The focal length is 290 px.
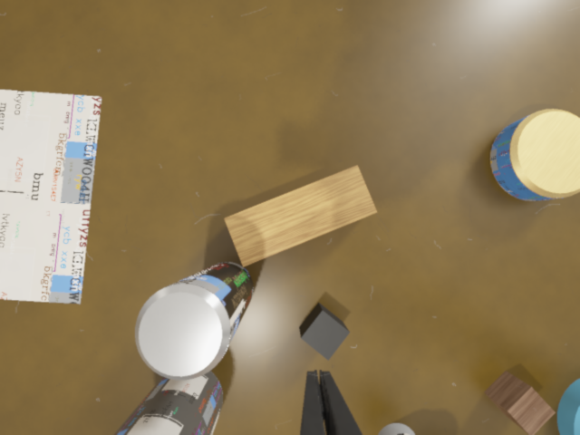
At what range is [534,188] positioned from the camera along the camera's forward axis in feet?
0.89

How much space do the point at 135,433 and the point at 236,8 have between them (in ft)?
1.25

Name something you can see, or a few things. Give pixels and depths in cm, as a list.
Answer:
- block (323, 331): 26.2 cm
- can (193, 321): 16.0 cm

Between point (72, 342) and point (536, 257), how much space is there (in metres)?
0.47

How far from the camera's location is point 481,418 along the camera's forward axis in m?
0.29

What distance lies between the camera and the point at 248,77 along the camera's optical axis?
0.31 metres

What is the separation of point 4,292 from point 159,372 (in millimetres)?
247

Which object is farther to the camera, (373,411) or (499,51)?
(499,51)

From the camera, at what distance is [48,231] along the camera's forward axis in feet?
0.96

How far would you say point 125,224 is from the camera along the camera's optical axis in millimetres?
295

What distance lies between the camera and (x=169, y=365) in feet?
0.52

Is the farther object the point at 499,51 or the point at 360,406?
the point at 499,51

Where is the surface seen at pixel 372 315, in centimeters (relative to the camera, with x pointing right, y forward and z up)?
(8.3, 29.5, -9.9)

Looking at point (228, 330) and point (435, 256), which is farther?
point (435, 256)

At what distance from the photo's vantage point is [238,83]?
0.30m

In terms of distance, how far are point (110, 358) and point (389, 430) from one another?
28.0cm

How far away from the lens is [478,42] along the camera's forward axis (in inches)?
12.31

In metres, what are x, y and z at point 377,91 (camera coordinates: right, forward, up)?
(0.092, 0.308, 0.133)
